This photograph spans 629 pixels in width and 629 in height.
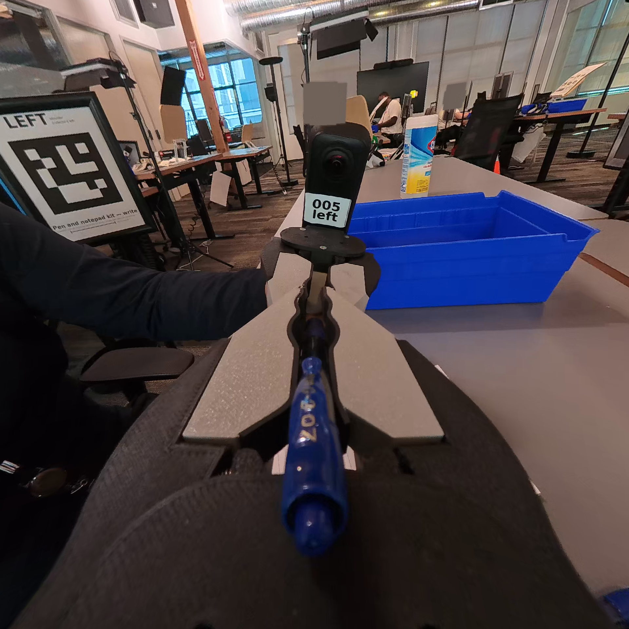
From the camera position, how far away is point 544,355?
11.38 inches

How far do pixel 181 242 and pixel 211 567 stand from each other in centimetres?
230.1

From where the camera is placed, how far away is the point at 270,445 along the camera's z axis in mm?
71

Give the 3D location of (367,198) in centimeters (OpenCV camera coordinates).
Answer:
(18.2, -40.2, 91.4)

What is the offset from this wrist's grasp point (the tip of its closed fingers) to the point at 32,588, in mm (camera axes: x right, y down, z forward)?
(-296, 303, 125)

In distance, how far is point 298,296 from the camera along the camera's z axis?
12.1 centimetres

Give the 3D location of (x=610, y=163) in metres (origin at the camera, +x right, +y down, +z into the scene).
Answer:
(0.908, -0.463, 0.810)

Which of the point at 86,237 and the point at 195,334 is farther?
the point at 86,237

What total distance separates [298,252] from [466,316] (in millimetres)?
265

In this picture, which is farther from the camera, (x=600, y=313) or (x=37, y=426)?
(x=600, y=313)

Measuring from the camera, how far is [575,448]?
0.692 feet

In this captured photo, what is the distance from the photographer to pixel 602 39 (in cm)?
449.5

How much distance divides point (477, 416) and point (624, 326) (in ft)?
1.33

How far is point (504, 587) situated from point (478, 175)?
49.95 inches

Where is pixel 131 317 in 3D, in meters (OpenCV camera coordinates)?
(-0.252, 0.005, 0.364)

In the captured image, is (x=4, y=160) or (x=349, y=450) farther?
(x=4, y=160)

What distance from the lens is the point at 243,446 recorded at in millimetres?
63

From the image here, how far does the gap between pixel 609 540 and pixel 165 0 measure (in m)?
6.88

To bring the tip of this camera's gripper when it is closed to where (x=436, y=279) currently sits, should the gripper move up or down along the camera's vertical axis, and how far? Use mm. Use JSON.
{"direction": "up", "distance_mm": 31}

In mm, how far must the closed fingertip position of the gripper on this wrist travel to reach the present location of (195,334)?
281

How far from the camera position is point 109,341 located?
1.32 m

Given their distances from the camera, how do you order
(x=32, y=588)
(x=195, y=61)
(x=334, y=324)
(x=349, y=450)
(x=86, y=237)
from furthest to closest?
(x=195, y=61)
(x=86, y=237)
(x=32, y=588)
(x=349, y=450)
(x=334, y=324)

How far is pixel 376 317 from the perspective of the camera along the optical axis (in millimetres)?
375

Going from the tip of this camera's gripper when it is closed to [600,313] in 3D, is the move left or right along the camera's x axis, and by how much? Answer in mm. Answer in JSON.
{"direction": "right", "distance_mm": 362}

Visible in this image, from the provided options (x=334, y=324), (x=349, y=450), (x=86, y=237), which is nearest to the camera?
(x=334, y=324)

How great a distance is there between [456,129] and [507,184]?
5.11 meters

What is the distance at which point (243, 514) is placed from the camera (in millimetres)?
47
